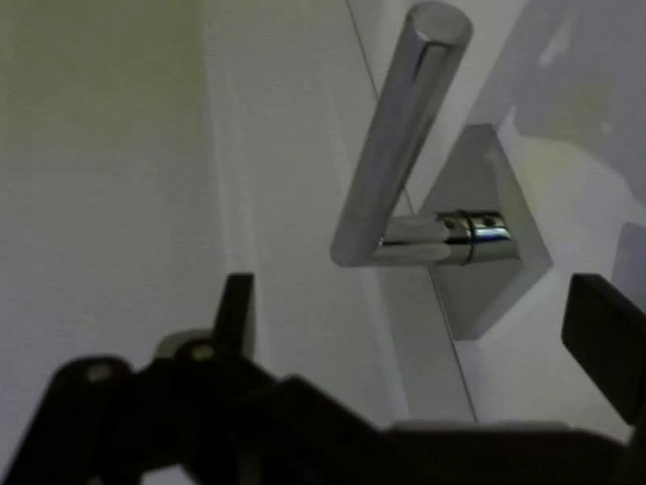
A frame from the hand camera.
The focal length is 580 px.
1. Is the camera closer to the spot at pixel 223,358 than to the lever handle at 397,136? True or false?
True
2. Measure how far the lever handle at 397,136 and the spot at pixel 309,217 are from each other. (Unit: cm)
That's roughly 16.2cm.
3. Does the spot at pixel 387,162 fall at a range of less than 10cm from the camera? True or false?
False
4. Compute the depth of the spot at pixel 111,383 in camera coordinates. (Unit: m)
It's roughly 0.103m from the lens.
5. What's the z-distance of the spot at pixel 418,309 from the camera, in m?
It's roughly 0.320m from the lens.
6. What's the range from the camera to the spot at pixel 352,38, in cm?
38.6cm or so.
